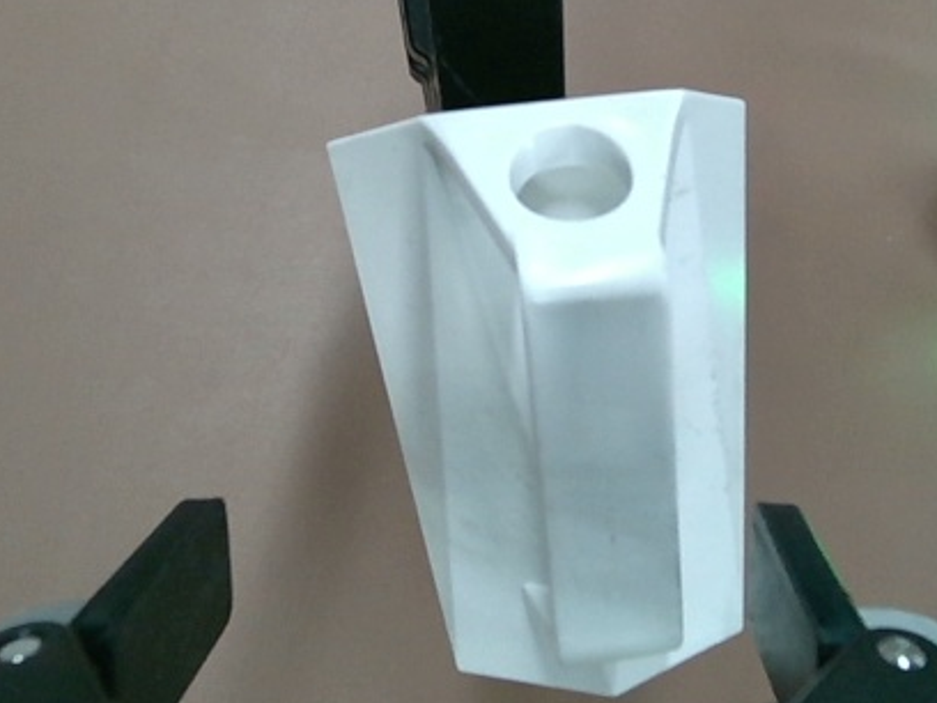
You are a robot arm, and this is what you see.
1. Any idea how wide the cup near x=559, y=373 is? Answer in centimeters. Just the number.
8.2
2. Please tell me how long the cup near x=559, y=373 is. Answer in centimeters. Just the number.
12.8
